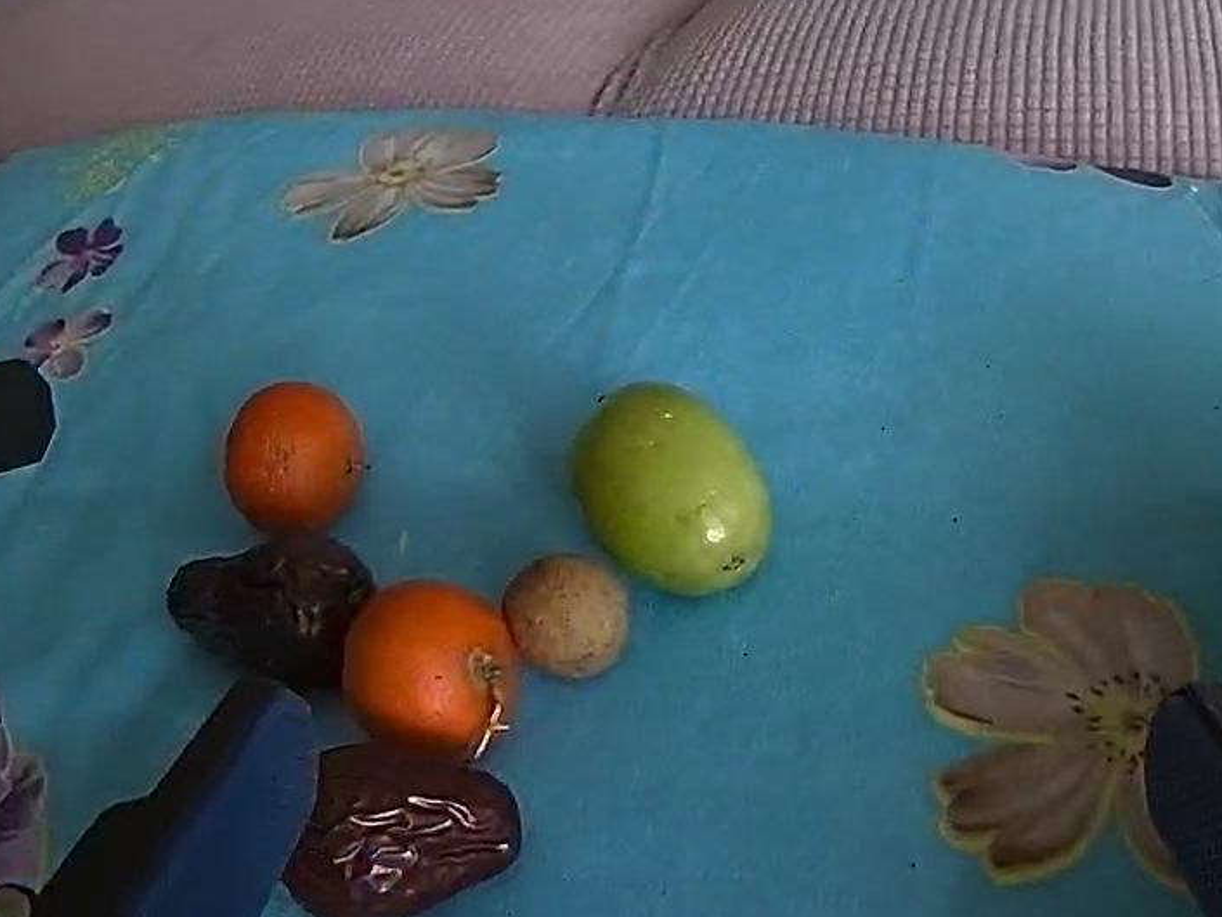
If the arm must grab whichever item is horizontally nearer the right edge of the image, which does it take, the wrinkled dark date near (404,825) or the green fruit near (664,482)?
The green fruit
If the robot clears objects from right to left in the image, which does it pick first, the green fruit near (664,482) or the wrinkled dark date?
The green fruit
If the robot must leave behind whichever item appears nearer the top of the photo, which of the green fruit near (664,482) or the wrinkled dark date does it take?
The wrinkled dark date
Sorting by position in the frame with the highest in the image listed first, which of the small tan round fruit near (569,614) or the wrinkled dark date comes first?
The small tan round fruit
